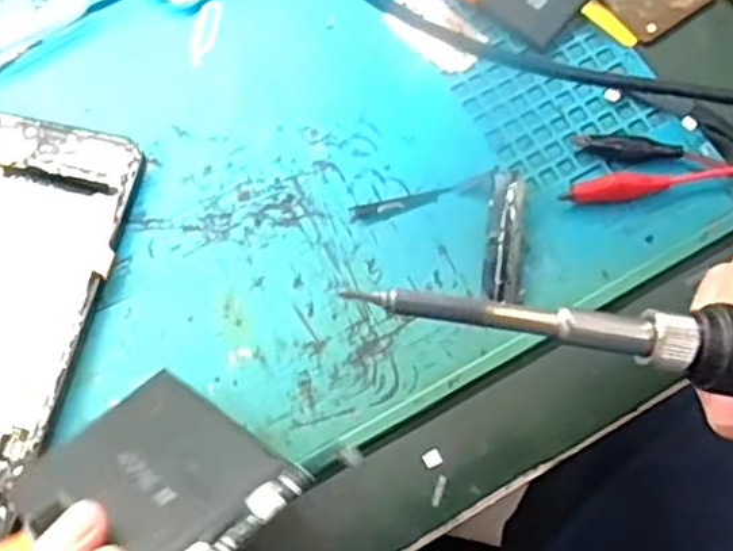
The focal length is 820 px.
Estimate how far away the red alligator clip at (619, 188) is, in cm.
29.5
